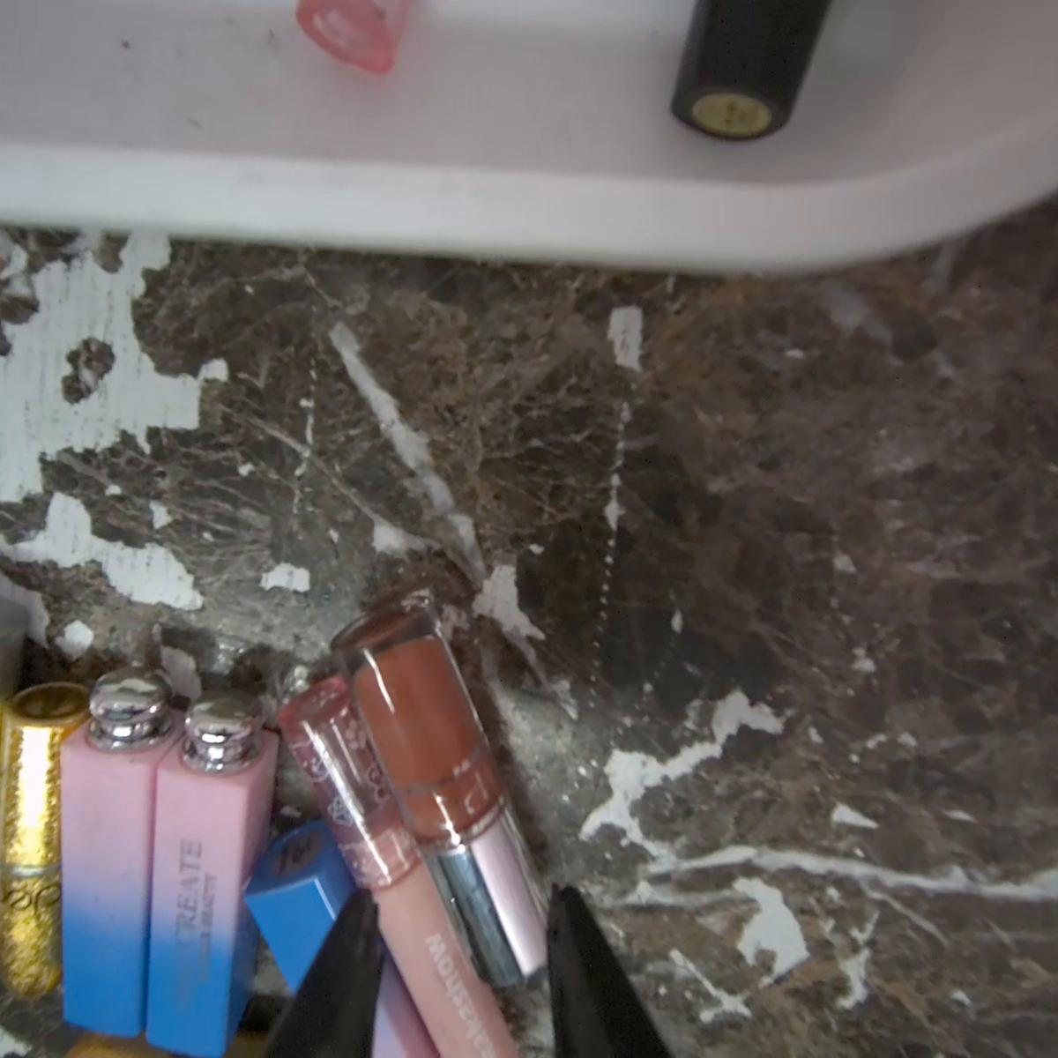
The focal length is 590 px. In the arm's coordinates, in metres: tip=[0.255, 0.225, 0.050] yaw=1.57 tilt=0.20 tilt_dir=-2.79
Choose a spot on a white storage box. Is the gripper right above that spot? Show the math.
White storage box: pixel (444, 201)
Where the gripper would land: (472, 767)
Gap right in the picture ≈ 0.000 m
Gap up in the picture ≈ 0.086 m
Picture right, in the arm's axes = (cos(yaw), sin(yaw)) = (cos(1.57), sin(1.57)) = (0.001, 1.000)
Picture up, in the arm's axes = (-sin(yaw), cos(yaw)) = (-1.000, 0.001)
Move = gap right × picture right + gap up × picture up = 0.000 × (0.001, 1.000) + 0.086 × (-1.000, 0.001) = (-0.086, 0.000) m
Target = tip + move = (0.255, 0.225) + (-0.086, 0.000) = (0.169, 0.225) m
Length of the move = √((-0.086)² + 0.000²) = 0.086 m
Lined up (within 0.02 m)? 0.086 ≥ 0.02, so no
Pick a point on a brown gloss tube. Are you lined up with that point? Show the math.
Brown gloss tube: pixel (424, 732)
Where the gripper would land: (472, 767)
Gap right in the picture ≈ -0.010 m
Gap up in the picture ≈ 0.007 m
Picture right, in the arm's axes = (cos(yaw), sin(yaw)) = (cos(1.57), sin(1.57)) = (0.001, 1.000)
Picture up, in the arm's axes = (-sin(yaw), cos(yaw)) = (-1.000, 0.001)
Move = gap right × picture right + gap up × picture up = -0.010 × (0.001, 1.000) + 0.007 × (-1.000, 0.001) = (-0.007, -0.010) m
Target = tip + move = (0.255, 0.225) + (-0.007, -0.010) = (0.248, 0.215) m
Length of the move = √((-0.007)² + (-0.010)²) = 0.012 m
Lined up (within 0.02 m)? 0.012 < 0.02, so yes
